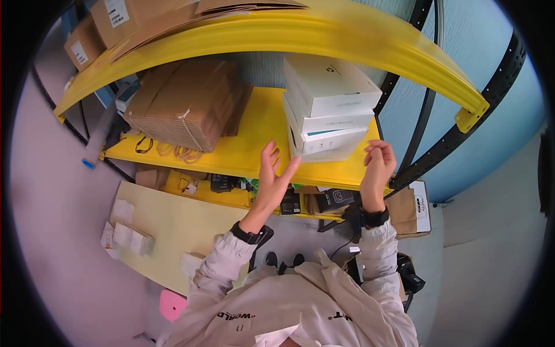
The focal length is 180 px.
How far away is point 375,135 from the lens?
1.976 ft

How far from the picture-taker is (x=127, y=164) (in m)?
0.82

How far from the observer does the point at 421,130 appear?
38.2cm

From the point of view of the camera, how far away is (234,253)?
34.9cm

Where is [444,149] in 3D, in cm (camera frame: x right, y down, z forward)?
(37.9, -5.3, 27.9)

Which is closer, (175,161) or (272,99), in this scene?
(175,161)

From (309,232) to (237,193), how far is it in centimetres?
82.5

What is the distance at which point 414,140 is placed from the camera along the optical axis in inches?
15.86

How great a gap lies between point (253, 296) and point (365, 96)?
1.561 ft

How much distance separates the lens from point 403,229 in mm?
1010

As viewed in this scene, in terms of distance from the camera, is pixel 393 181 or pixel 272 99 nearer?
pixel 393 181

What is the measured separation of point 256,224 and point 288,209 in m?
0.53

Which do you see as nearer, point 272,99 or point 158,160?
point 158,160

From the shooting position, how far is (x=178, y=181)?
99.4cm

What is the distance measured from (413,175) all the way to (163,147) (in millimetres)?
827

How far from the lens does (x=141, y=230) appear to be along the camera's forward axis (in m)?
0.70

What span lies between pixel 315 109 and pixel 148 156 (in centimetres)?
62.3

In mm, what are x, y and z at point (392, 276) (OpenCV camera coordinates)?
(260, 247, 305)

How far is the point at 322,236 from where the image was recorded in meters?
1.47

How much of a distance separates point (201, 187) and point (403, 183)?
3.327 feet

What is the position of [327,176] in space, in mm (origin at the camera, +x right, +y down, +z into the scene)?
(140, 14, 536)
